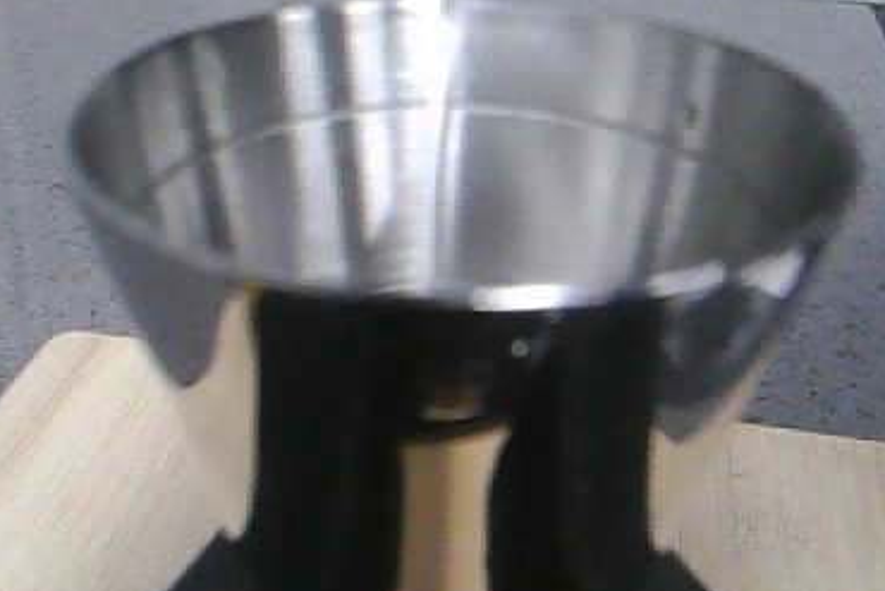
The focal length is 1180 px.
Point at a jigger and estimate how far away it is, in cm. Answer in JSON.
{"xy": [431, 436], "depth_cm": 5.6}
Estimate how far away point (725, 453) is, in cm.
31.8
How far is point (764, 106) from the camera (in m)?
0.084
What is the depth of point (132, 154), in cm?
7.9
